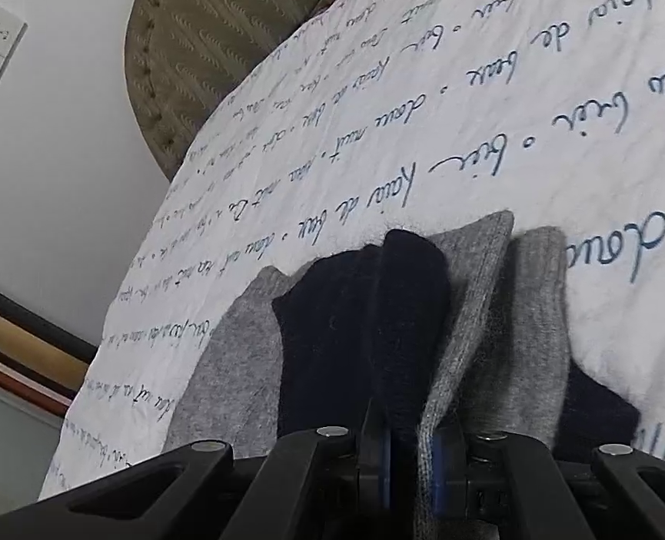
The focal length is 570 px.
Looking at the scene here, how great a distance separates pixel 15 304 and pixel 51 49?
525mm

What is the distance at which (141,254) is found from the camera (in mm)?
798

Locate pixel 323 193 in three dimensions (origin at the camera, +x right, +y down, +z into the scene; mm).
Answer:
(-6, -49, 360)

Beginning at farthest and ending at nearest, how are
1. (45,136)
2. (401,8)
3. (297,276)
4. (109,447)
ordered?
(45,136) → (109,447) → (401,8) → (297,276)

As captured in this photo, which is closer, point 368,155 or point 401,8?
point 368,155

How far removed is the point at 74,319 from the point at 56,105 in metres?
0.484

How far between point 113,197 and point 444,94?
0.998 meters

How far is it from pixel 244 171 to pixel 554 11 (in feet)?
1.235

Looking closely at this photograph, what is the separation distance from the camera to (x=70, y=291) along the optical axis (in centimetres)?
120.5

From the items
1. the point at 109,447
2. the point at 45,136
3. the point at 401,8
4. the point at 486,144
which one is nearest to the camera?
the point at 486,144

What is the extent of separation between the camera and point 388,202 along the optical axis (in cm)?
28.3

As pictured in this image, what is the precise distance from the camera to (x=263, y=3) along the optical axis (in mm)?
963

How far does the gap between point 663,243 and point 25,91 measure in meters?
1.194

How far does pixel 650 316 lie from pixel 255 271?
0.295 meters

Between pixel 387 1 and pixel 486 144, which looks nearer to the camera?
pixel 486 144

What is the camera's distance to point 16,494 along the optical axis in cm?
114.2

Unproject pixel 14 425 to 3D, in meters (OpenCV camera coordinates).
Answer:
(-0.823, 0.385, 1.252)

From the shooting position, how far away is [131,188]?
3.725 ft

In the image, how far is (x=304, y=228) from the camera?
1.174ft

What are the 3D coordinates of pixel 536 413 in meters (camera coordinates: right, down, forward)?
(0.050, 0.036, 0.132)

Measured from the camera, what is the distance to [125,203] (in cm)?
114.9

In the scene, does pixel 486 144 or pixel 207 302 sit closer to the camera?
pixel 486 144

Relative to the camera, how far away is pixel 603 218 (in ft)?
0.514
